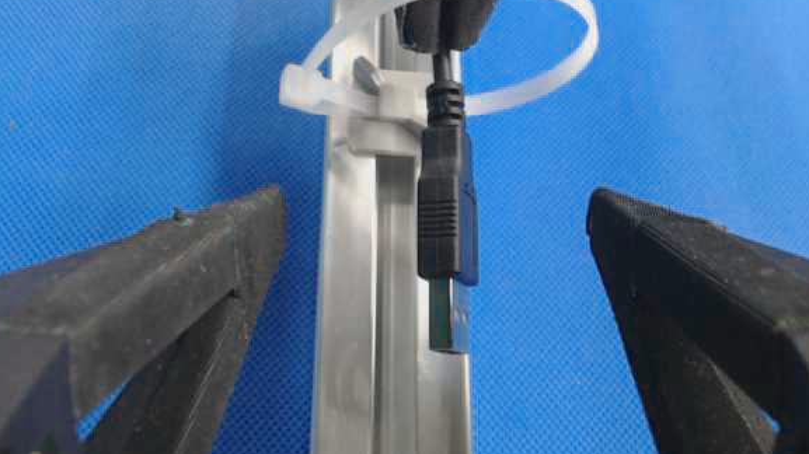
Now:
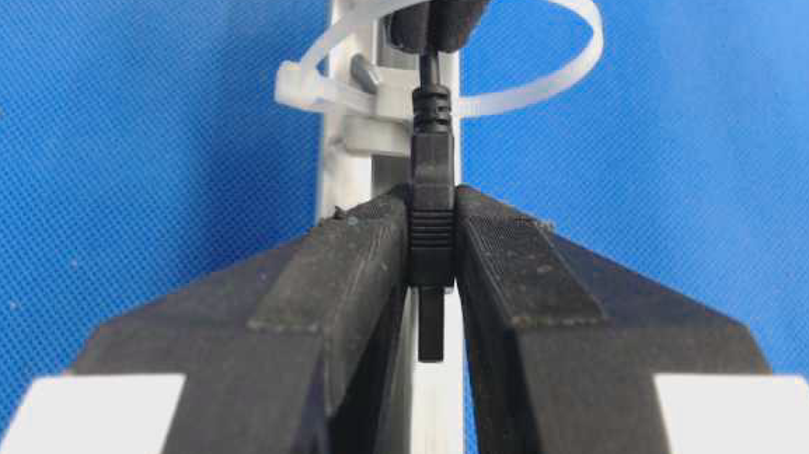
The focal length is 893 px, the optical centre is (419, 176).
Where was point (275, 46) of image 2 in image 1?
[281, 56]
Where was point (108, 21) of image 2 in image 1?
[117, 35]
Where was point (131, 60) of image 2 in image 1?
[140, 72]
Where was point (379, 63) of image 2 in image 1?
[381, 66]
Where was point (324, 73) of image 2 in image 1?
[327, 75]
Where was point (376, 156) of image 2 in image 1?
[380, 156]
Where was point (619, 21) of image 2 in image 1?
[619, 22]
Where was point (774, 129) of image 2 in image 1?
[776, 126]
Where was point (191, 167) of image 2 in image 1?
[200, 174]
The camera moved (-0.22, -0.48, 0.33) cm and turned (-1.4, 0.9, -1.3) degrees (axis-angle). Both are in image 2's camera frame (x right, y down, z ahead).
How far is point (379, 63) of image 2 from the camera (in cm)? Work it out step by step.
Same point in image 1: (381, 66)
Lens distortion: small
With the camera's turn undone = (381, 66) rotated by (1.4, -0.9, 1.3) degrees = (370, 43)
Disparity in y = 43 − 63 = -20 px
Pixels from centre = 43 − 176 = -133 px
Depth = (focal length × move down − pixels from centre × move ahead) / disparity = (893 × (-0.48) − (-133) × 0.33) / (-20) = (-428.64 − (-43.89)) / (-20) = -384.75 / (-20) = 19.2 cm
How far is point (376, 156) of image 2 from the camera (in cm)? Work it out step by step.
Same point in image 1: (380, 156)
Lens distortion: small
With the camera's turn undone = (380, 156) rotated by (1.4, -0.9, 1.3) degrees = (367, 133)
Disparity in y = 133 − 156 = -23 px
Pixels from centre = 133 − 176 = -43 px
Depth = (focal length × move down − pixels from centre × move ahead) / disparity = (893 × (-0.48) − (-43) × 0.33) / (-23) = (-428.64 − (-14.19)) / (-23) = -414.45 / (-23) = 18.0 cm
